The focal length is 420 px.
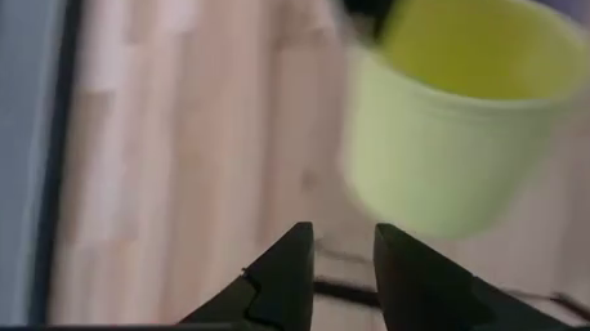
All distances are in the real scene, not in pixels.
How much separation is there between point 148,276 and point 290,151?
20.0 centimetres

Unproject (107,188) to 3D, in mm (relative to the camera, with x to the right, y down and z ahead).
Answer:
(-206, 26, 463)

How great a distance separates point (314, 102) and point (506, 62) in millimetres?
251

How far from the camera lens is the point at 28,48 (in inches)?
62.29

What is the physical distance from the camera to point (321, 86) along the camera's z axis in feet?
1.39

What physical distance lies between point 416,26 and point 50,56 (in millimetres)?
454

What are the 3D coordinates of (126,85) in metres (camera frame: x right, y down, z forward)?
(-0.188, -0.089, 0.471)

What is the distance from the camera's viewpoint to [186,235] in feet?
1.44

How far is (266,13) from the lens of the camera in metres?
0.45

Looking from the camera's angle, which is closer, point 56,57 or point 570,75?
point 570,75

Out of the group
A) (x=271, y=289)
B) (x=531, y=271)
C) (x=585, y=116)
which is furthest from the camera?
(x=585, y=116)

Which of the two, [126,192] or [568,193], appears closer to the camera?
[568,193]

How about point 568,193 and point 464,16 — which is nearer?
point 464,16

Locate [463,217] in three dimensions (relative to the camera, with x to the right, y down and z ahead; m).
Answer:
(0.071, 0.022, 0.174)

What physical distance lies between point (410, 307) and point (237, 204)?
1.186 ft

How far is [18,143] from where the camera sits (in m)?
1.53

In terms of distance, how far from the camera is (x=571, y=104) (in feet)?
0.44

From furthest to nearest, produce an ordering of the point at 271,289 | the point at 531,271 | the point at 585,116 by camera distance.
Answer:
the point at 585,116 → the point at 531,271 → the point at 271,289

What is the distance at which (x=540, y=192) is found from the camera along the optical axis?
33.1cm

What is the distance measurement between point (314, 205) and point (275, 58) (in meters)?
0.16

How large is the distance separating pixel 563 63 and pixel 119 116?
432mm

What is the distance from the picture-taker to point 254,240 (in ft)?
1.39

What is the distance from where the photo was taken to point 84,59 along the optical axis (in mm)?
486
